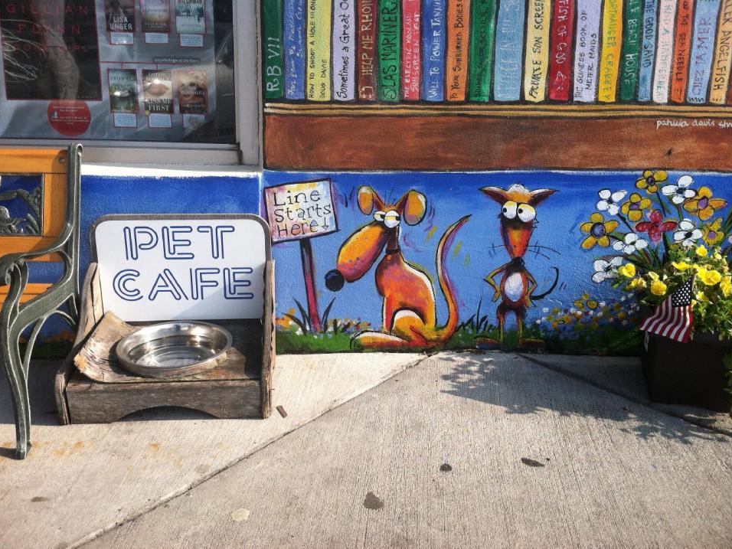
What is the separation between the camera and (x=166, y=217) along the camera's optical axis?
11.8ft

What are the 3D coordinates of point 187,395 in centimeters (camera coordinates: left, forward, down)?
(84, 317, 57)

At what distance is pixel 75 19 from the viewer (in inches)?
141

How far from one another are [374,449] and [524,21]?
2283 mm

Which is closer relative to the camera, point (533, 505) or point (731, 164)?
point (533, 505)

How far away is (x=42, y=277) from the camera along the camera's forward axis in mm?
3703

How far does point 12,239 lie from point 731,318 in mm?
3613

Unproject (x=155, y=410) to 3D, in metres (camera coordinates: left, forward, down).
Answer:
(1.05, 3.33, 0.68)

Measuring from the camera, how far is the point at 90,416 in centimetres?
319

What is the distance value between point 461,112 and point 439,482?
1903 millimetres

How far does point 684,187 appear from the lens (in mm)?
3668

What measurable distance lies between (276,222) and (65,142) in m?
1.26

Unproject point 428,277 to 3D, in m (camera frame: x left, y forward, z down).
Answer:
(-0.35, 3.80, 0.02)

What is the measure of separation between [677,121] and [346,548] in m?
2.74

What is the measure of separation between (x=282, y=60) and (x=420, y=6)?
76 cm

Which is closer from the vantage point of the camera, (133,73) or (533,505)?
(533,505)

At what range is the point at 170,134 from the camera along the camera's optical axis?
3736 millimetres

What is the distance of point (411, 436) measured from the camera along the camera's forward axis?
3.15 meters

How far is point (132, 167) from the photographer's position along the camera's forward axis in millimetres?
3637

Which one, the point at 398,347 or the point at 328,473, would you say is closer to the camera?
the point at 328,473

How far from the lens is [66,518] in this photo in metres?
2.60
